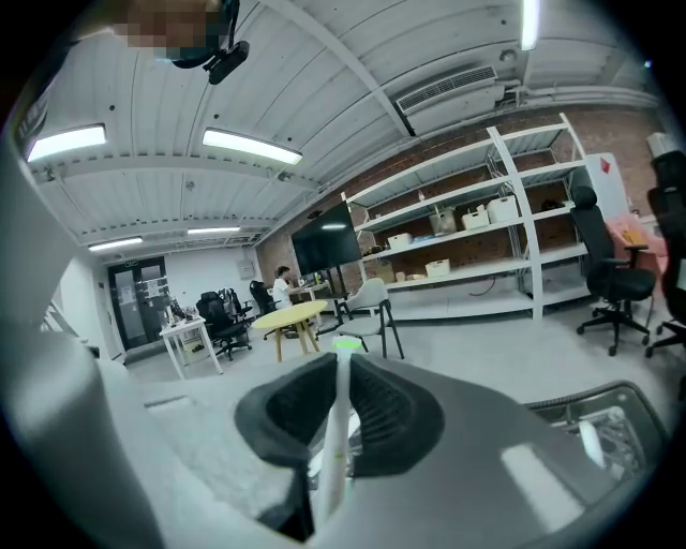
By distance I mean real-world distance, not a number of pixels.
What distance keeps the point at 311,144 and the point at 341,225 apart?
1443mm

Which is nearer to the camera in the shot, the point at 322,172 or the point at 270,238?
the point at 322,172

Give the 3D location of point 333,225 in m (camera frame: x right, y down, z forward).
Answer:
(-0.124, -0.591, 1.902)

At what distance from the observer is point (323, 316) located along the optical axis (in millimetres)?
3463

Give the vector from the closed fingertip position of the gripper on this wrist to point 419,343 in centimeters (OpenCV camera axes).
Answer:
(78.6, 66.0, 140.5)

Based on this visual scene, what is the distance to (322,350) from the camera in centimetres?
193.3

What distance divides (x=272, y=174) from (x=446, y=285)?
3.216 metres

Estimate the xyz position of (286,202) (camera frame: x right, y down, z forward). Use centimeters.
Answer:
(-138.4, -175.0, 359.0)

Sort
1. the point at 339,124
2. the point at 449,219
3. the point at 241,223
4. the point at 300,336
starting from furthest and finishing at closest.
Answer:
the point at 241,223 > the point at 339,124 > the point at 449,219 > the point at 300,336

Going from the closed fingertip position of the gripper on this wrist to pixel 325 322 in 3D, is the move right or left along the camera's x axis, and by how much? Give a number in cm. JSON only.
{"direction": "left", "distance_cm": 35.8}

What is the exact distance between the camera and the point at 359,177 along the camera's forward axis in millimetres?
2592

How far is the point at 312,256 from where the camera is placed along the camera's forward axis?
89.96 inches

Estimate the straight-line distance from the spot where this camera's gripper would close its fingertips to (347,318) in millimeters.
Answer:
2946

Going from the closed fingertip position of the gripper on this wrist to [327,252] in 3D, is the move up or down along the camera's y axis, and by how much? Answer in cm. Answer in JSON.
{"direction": "up", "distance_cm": 34.0}

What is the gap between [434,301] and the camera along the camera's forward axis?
208.5cm

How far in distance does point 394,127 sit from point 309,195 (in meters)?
2.174

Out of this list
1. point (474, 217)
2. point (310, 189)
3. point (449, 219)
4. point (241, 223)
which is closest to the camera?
point (474, 217)

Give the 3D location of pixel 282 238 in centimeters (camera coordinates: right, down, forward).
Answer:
(-170.9, -100.1, 426.4)

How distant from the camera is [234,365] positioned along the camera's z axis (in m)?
1.862

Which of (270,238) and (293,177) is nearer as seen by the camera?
(293,177)

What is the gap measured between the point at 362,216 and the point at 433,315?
1.925 meters

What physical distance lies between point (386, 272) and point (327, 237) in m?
0.873

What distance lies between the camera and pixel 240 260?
16.345 feet

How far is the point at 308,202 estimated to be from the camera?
332.7 centimetres

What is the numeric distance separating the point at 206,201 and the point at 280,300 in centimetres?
246.1

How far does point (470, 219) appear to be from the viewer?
4.202ft

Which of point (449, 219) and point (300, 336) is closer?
point (300, 336)
